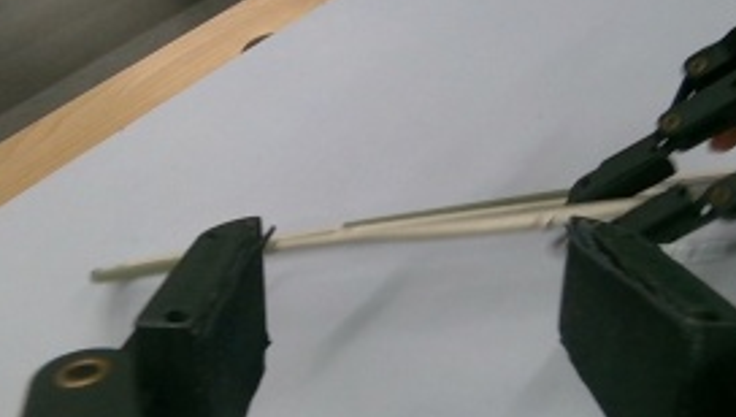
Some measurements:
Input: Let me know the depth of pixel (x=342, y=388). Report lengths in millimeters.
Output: 272 mm
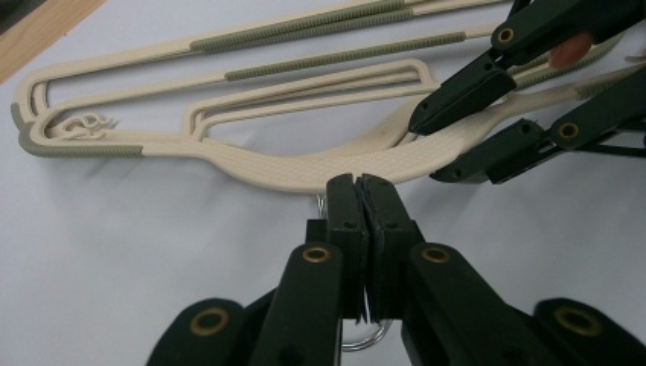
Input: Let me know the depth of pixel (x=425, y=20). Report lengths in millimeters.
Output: 225 mm
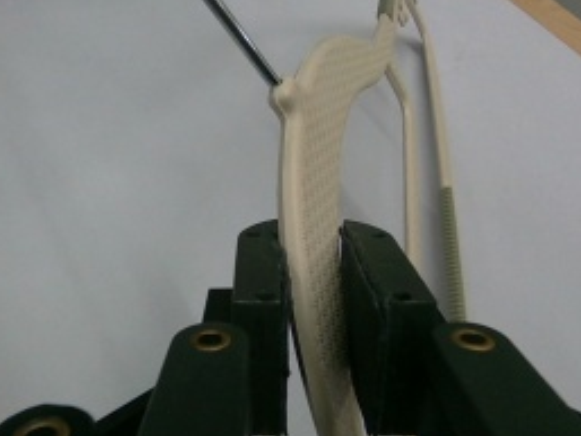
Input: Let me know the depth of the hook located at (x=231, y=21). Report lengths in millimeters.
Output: 273 mm
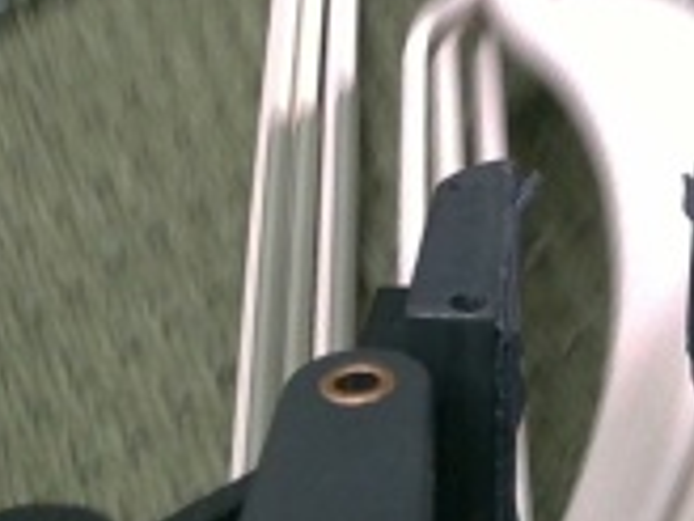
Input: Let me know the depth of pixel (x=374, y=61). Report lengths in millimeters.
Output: 277 mm
